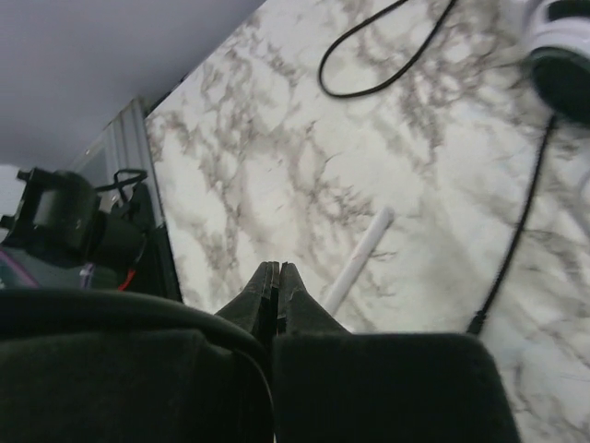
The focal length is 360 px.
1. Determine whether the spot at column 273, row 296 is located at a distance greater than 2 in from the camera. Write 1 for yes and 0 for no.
1
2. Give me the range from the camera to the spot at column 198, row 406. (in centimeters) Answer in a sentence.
The spot at column 198, row 406 has a depth from the camera of 4.0 cm.
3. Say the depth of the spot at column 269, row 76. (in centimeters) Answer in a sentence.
From where the picture was taken, the spot at column 269, row 76 is about 44.2 cm away.
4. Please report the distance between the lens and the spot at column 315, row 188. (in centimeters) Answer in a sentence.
The distance from the camera to the spot at column 315, row 188 is 34.7 cm.
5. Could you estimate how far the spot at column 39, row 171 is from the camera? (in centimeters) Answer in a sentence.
The spot at column 39, row 171 lies at roughly 34.0 cm from the camera.
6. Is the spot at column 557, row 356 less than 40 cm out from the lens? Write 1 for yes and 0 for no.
1
